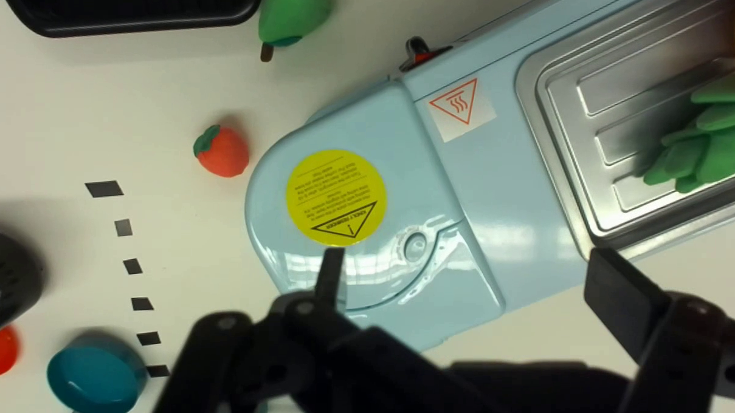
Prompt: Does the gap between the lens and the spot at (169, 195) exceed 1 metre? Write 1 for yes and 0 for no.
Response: 0

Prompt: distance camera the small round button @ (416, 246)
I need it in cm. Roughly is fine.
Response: 29 centimetres

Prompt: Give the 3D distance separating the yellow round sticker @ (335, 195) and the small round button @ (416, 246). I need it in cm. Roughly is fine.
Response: 6 centimetres

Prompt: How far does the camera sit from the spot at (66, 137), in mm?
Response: 496 millimetres

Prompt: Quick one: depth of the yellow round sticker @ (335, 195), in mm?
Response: 284 millimetres

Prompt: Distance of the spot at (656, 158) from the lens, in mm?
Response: 279 millimetres

